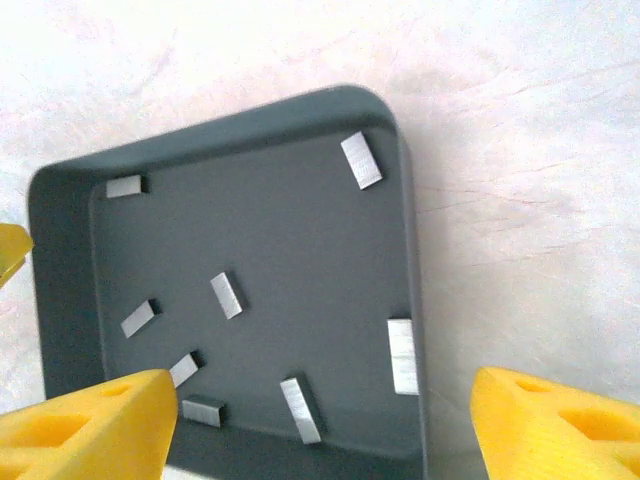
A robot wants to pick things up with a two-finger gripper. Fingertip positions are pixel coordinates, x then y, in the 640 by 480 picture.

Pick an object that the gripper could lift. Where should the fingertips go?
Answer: [[134, 297], [154, 339]]

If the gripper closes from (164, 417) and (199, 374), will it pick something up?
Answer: No

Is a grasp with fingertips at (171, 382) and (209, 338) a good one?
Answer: Yes

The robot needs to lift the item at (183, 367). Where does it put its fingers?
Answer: [[179, 344], [205, 386]]

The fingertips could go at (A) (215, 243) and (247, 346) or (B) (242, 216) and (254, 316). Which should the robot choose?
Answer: A

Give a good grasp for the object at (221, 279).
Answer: [[214, 305], [253, 281]]

